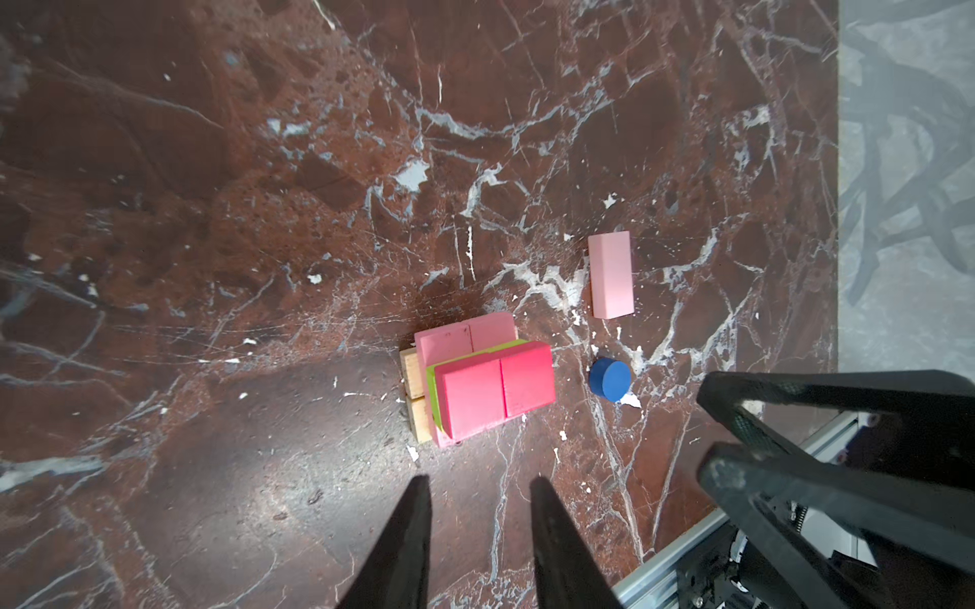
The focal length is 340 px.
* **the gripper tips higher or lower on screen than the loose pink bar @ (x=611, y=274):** lower
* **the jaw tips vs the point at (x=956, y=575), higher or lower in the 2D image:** higher
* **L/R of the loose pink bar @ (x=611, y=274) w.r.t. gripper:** right
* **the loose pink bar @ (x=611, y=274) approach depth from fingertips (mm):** 177
